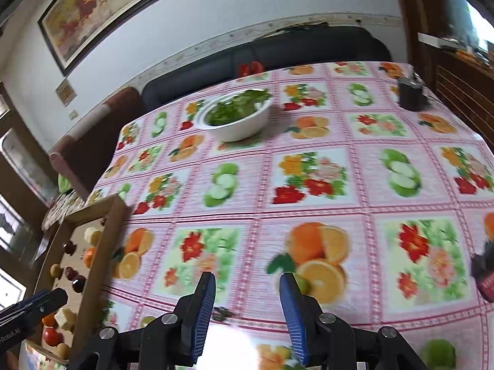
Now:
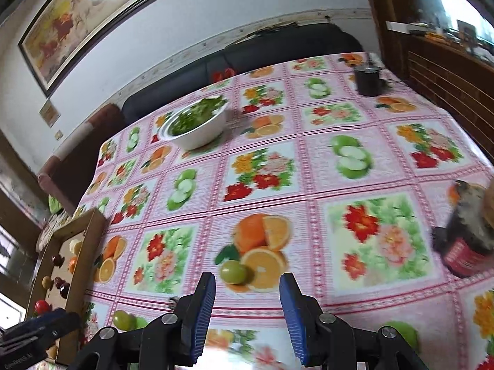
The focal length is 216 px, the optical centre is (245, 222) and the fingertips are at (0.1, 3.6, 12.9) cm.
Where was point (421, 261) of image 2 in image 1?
[461, 284]
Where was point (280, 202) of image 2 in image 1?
[335, 212]
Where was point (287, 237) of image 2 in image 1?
[345, 251]
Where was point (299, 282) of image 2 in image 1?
[357, 298]
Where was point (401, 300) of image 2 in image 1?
[444, 320]
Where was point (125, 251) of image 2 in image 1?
[153, 246]
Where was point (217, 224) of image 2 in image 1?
[266, 229]
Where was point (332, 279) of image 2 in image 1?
[388, 297]
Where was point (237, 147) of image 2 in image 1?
[282, 146]
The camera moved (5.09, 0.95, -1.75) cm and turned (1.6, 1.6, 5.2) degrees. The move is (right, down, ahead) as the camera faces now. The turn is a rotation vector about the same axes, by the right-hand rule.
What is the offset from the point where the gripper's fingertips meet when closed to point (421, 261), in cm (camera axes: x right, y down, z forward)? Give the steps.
Same point in image 1: (461, 284)
Lens distortion: too large to triangulate
Depth by eye ≈ 13.8 cm
Right of the camera ≈ 15.3 cm
Down from the camera ≈ 3.3 cm
From the fingertips = (right, down, depth) − fingertips = (15.3, 3.3, 13.8) − (0.1, 3.6, 12.9) = (15.2, -0.3, 0.9) cm
Between the fingers? no
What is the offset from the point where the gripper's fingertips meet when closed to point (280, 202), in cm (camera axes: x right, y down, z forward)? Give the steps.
Same point in image 1: (335, 212)
Lens distortion: too large to triangulate
Depth by eye ≈ 23.8 cm
Right of the camera = (x − centre x) × depth / focal length = (280 − 245) × 23.8 / 216 = 3.9 cm
Down from the camera = (y − centre y) × depth / focal length = (202 − 222) × 23.8 / 216 = -2.2 cm
From the fingertips = (right, down, depth) − fingertips = (3.9, -2.2, 23.8) − (0.1, 3.6, 12.9) = (3.8, -5.8, 10.9) cm
Between the fingers? no
